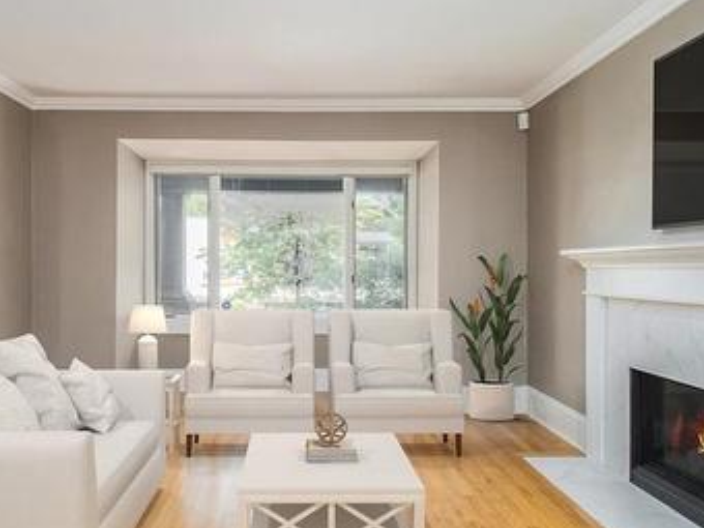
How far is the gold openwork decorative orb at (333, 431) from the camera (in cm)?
346.2
